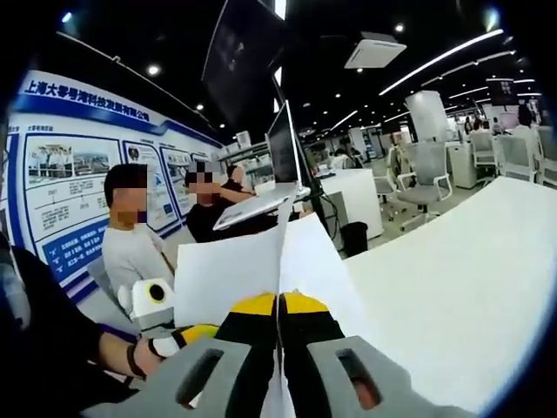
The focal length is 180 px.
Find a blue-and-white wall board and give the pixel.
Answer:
(78, 157)

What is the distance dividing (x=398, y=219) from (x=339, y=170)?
104.8 centimetres

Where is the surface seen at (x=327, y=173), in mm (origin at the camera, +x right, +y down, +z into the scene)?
(623, -478, 2250)

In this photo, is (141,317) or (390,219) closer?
(141,317)

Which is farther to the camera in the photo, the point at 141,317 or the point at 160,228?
the point at 160,228

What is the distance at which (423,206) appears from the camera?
4.934 feet

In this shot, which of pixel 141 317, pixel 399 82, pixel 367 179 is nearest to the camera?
pixel 141 317

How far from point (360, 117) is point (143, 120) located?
17.535ft

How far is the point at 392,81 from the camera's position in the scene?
313.2 centimetres

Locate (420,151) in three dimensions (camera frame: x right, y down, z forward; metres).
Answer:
(1.757, -0.733, 1.674)

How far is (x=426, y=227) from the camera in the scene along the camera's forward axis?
0.330 meters

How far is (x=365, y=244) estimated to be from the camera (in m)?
1.548

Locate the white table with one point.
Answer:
(461, 279)

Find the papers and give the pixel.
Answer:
[231, 270]

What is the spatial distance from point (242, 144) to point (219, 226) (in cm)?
444.6

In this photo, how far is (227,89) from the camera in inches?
24.63

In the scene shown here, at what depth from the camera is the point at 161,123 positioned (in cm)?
215.3

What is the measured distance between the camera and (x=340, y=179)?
170.1cm

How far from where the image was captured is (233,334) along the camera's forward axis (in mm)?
67

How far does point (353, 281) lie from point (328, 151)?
4.936 metres
